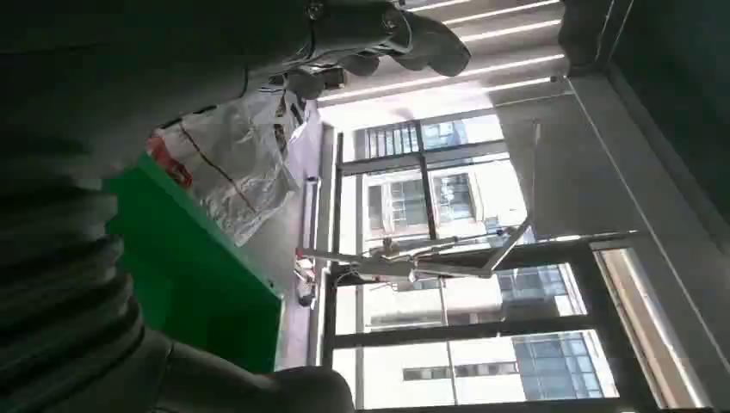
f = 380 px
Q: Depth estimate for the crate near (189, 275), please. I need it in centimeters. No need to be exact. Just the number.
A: 45
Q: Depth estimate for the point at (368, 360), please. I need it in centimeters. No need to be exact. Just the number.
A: 343
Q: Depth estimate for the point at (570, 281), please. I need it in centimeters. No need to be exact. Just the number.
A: 329
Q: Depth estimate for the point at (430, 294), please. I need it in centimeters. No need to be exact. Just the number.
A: 361
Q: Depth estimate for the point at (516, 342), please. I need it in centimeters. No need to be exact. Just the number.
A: 316
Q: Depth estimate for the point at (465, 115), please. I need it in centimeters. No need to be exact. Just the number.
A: 434
